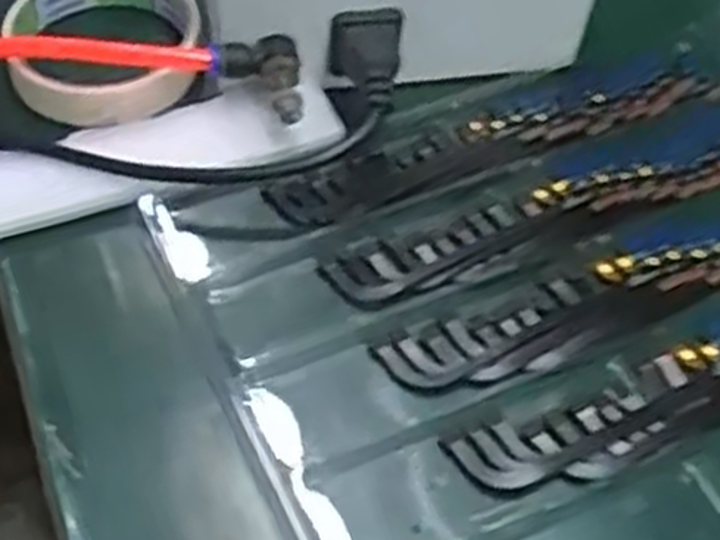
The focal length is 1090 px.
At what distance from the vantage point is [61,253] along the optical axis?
0.421m

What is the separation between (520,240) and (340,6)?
4.59 inches

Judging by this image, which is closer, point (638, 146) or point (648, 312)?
point (648, 312)

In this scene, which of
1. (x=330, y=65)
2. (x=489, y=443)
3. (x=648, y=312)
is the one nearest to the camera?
(x=489, y=443)

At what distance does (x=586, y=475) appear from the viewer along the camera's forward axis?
1.213ft

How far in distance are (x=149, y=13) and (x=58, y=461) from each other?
0.785 ft

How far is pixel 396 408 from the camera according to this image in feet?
1.253

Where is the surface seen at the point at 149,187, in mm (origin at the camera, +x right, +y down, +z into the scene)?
(-83, -33, 424)

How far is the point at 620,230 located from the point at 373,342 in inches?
4.33

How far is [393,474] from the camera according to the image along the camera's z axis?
36.7 centimetres

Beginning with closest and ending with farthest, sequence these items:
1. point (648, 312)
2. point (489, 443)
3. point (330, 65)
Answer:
point (489, 443)
point (648, 312)
point (330, 65)

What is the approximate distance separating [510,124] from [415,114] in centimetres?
3.9

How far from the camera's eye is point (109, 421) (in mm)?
376

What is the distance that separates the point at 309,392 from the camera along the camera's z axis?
0.385 metres

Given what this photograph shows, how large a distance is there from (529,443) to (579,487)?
21mm

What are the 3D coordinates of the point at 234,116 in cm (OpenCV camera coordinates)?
(-5.4, -6.6, 46.1)

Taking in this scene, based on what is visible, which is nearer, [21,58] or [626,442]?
[626,442]

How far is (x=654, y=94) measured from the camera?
484mm

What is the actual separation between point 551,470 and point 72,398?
164 millimetres

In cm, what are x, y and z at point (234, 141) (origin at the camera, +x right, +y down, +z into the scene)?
(-5.4, -5.5, 46.3)

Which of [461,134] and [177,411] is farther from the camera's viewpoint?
[461,134]

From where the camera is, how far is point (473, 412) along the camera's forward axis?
382 mm

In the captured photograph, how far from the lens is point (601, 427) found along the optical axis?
38.2cm
